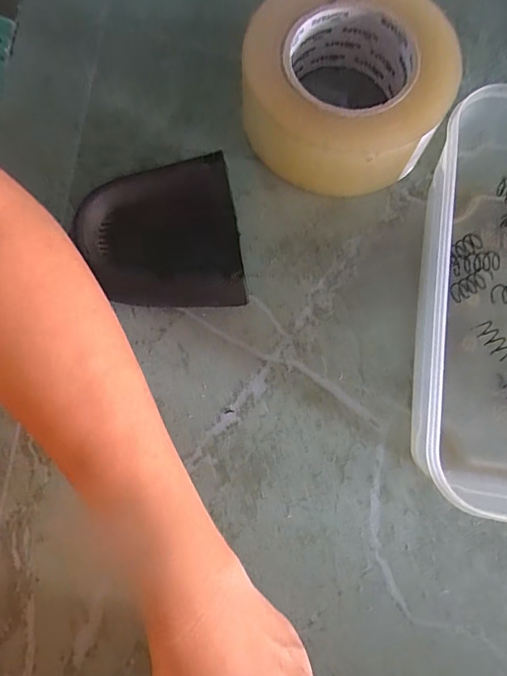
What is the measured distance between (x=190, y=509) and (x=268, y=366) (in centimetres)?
12.6

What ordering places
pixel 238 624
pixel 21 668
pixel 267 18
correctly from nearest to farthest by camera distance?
pixel 238 624 → pixel 21 668 → pixel 267 18

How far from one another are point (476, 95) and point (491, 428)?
197mm

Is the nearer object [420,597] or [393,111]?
[420,597]

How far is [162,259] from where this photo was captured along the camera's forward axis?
0.30 meters

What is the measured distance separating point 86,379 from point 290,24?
27.6 centimetres

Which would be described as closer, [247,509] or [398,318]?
[247,509]

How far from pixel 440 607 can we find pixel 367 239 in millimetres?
236

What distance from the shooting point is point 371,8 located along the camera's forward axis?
0.33 metres

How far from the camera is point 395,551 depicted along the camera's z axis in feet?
0.93

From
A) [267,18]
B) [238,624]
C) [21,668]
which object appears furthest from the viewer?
[267,18]

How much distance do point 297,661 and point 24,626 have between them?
0.17 m

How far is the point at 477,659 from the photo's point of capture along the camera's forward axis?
268 mm

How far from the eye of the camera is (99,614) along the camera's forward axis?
270mm

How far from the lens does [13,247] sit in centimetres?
19.7

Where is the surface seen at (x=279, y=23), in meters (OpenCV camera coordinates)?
(0.017, -0.207, 0.321)

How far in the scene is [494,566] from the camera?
0.28 metres

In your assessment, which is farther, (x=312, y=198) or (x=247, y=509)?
(x=312, y=198)

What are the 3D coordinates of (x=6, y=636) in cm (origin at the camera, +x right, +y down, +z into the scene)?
(-14.4, 17.4, 26.8)

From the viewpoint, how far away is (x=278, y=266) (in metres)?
0.33

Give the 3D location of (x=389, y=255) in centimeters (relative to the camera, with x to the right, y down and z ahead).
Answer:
(9.3, -5.6, 32.9)

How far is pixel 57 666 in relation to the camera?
26.4cm

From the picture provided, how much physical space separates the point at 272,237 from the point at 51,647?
0.29 meters
